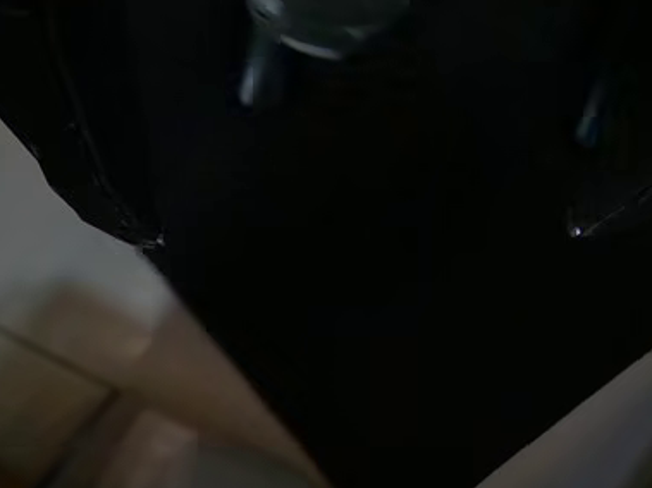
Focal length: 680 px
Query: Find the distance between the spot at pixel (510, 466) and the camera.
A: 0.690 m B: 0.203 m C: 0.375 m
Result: A
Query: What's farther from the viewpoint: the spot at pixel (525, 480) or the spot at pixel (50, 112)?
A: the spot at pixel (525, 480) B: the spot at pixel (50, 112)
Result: A
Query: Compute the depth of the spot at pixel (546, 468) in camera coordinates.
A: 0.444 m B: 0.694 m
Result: B
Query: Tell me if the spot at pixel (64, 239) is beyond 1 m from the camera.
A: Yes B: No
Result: B
